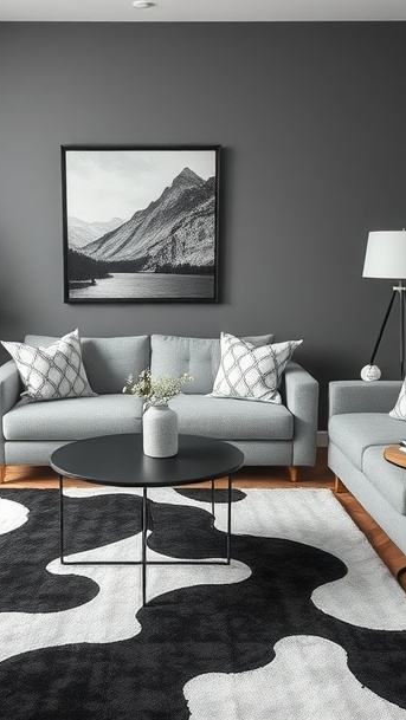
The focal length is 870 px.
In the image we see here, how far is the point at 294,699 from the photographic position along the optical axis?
99.4 inches

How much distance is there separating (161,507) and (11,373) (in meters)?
1.35

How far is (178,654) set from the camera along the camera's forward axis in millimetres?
2798

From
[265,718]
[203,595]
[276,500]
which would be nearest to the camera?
[265,718]

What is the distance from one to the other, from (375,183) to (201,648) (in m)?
3.75

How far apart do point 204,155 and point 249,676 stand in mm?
3789

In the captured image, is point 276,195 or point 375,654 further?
point 276,195

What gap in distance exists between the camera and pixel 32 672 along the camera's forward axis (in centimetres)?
266

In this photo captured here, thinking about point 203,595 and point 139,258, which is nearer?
point 203,595

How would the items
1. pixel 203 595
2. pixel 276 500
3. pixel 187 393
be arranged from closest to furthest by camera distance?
pixel 203 595 → pixel 276 500 → pixel 187 393

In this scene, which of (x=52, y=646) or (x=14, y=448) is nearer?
(x=52, y=646)

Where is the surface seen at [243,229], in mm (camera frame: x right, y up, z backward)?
(260, 847, -5740)

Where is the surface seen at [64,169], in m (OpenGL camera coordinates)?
(-0.90, 1.23, -5.64)

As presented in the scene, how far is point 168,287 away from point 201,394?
2.63ft

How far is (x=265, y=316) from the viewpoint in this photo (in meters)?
5.81

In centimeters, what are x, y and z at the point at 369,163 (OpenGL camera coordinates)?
(107, 126, -572)

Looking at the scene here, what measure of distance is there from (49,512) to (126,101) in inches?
110

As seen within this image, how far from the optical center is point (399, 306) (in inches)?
229

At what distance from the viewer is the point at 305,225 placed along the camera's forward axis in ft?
18.9

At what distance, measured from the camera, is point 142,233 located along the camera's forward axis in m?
5.70

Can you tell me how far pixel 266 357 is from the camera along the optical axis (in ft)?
16.8

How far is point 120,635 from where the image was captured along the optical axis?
9.59 feet

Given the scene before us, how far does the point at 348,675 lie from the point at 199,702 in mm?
492
